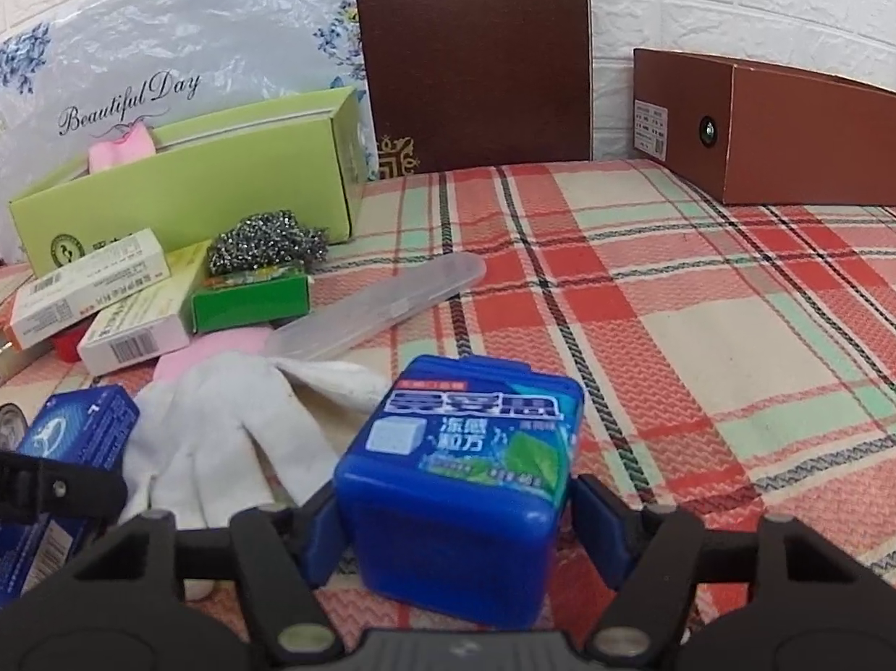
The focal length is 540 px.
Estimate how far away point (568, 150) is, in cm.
49.6
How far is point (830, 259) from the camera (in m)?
0.31
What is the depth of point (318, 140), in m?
0.32
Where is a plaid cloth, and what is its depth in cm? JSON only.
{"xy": [751, 334], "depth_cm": 25.0}
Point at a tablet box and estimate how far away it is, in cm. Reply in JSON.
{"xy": [72, 442], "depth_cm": 16.7}
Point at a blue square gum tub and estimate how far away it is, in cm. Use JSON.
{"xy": [462, 477], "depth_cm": 10.8}
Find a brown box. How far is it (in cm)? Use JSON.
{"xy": [787, 130], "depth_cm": 33.5}
